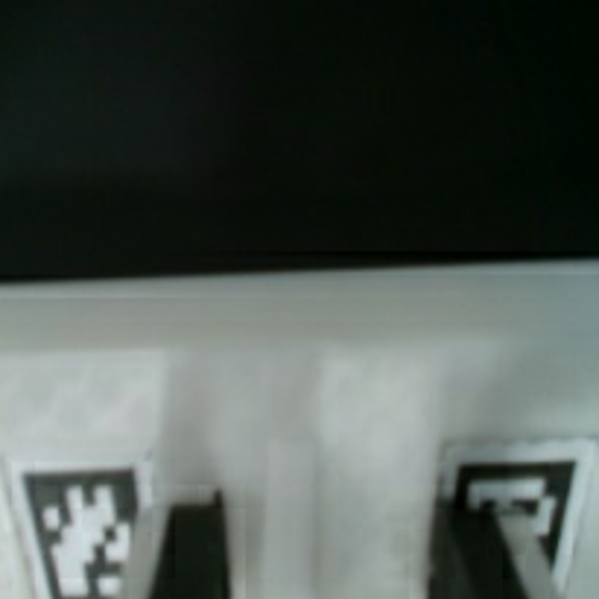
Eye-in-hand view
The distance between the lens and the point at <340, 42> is 8.4 cm.
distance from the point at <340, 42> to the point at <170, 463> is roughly 5.2 cm
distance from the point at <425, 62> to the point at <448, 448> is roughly 4.0 cm
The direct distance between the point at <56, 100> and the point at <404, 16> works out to 6.5 cm.
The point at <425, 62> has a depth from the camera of 8.6 cm.
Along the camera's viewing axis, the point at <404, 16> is 8.3 cm out.
